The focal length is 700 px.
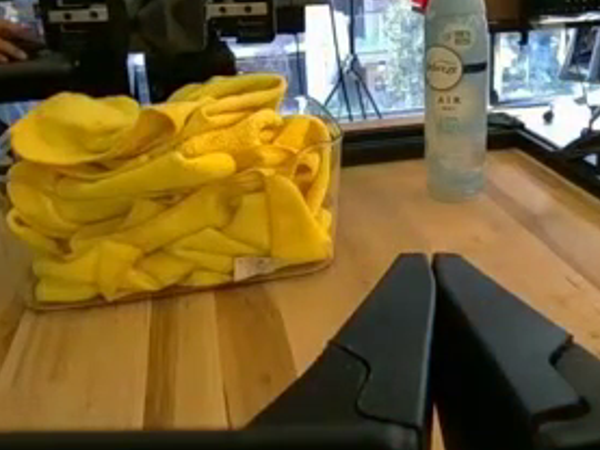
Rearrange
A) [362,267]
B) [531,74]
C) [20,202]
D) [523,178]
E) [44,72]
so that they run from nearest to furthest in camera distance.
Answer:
[20,202] < [362,267] < [523,178] < [44,72] < [531,74]

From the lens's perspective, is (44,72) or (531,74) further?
(531,74)

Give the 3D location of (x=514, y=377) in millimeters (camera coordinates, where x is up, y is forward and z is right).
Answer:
(-15, 67, 21)

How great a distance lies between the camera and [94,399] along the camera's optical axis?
1.405 feet

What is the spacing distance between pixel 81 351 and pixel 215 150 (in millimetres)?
156

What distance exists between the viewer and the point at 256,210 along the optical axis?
0.51m

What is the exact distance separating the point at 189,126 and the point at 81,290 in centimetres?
14.3

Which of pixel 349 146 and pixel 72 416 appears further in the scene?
pixel 349 146

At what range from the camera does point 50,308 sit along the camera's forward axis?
0.53 m

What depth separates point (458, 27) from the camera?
23.61 inches

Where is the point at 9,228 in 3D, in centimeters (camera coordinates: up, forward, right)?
(-0.1, 52.0, -20.4)

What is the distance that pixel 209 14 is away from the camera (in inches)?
22.11

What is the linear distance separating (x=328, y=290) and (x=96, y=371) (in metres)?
0.17

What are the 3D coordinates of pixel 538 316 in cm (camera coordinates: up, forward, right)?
(-1.1, 8.1, 2.8)

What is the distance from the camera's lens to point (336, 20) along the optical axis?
145.28 inches

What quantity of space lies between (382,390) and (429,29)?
596 millimetres

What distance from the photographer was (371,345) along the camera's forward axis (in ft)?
0.24

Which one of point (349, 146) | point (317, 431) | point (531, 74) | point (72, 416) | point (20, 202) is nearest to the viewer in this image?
point (317, 431)

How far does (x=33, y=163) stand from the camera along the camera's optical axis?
1.644ft

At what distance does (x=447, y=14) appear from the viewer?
0.60 metres

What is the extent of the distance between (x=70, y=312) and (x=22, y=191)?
92 mm

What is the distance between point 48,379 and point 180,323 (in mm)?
90

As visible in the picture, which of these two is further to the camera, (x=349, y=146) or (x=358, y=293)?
(x=349, y=146)
